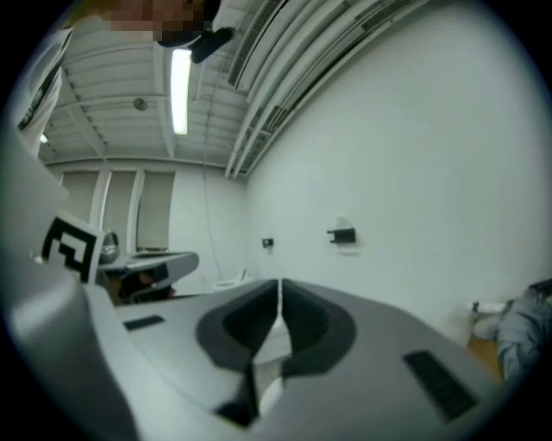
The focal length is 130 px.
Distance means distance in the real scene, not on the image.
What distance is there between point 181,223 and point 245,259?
1.449 m

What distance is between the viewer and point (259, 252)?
2140 millimetres

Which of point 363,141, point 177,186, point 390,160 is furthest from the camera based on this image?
point 177,186

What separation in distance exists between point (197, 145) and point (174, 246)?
6.432 feet

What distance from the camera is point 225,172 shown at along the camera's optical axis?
2.573 meters

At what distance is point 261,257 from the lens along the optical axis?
205.8cm

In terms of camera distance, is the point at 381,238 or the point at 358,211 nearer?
the point at 381,238

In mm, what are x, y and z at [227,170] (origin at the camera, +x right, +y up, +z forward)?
(-1069, 935, 2499)

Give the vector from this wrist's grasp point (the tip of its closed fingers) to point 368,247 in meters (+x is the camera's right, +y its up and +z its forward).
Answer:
(0.558, -0.142, 0.585)

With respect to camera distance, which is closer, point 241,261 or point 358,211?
point 358,211

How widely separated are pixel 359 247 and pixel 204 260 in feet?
8.197

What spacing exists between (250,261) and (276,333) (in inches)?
70.19

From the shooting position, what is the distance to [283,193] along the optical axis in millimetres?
1553

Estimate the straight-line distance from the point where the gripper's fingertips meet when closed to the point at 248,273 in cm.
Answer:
197.2

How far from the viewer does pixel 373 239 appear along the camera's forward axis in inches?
26.30

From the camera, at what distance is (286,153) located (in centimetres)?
151.5

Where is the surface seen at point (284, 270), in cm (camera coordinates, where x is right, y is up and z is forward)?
(6.3, -65.7, 147.5)

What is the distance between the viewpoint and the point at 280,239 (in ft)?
5.154

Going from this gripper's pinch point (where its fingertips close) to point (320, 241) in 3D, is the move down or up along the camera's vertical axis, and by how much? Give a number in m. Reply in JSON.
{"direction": "down", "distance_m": 0.160}

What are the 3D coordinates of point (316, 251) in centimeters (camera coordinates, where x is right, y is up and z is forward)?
(32.1, -30.3, 107.1)

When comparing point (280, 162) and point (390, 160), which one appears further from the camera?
point (280, 162)

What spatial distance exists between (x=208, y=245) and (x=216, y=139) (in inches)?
79.16

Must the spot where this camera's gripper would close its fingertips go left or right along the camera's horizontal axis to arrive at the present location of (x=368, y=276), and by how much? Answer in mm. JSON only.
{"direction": "right", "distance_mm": 565}

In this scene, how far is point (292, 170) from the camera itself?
1.399 m

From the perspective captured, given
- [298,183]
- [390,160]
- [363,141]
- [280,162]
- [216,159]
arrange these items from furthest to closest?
[216,159] → [280,162] → [298,183] → [363,141] → [390,160]

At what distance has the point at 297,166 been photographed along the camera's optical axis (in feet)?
4.385

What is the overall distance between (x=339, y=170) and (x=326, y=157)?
19.6cm
